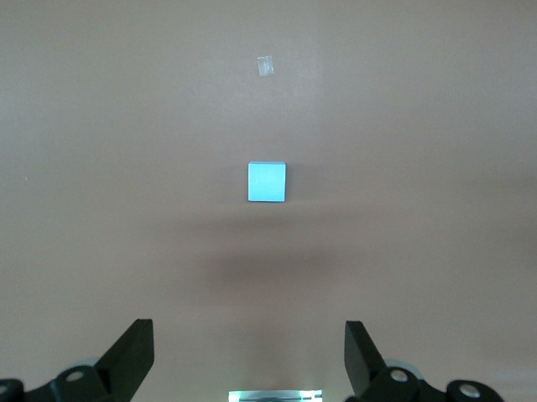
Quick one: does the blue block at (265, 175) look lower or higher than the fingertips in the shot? In the shot, the blue block at (265, 175) appears higher than the fingertips.
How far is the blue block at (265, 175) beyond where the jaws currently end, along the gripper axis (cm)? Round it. Around 37 cm to go.
